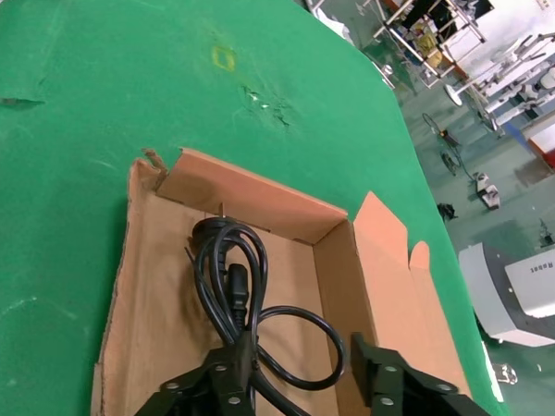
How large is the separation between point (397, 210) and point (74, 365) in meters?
0.457

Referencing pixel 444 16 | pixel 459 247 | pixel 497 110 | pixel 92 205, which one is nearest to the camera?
pixel 92 205

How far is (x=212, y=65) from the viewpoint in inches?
16.83

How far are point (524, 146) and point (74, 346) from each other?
7.284 meters

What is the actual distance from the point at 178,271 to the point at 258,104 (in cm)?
25.5

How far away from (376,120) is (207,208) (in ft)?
1.494

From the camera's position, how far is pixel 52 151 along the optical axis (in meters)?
0.255

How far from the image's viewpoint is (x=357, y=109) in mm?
633

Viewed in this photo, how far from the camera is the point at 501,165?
4.664 m

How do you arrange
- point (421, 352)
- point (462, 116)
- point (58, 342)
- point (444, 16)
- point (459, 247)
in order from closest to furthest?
point (58, 342) → point (421, 352) → point (459, 247) → point (444, 16) → point (462, 116)

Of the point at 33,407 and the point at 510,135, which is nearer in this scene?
the point at 33,407

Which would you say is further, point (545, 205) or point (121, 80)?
point (545, 205)

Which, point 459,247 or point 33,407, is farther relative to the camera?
point 459,247

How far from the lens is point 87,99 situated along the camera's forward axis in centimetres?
29.5

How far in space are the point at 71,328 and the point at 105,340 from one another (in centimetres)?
4.6

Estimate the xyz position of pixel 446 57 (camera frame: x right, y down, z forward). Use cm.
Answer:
(200.3, -178.5, 428.2)

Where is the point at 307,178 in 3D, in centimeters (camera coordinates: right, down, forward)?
(3.6, -3.5, 43.6)

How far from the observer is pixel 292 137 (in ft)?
1.509

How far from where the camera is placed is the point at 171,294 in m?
0.258

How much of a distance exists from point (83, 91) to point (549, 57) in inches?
244.85

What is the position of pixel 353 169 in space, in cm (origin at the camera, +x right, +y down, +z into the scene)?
(10.9, -5.5, 51.9)

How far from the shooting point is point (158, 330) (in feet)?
0.787

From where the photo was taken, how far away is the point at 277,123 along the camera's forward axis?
1.489 ft
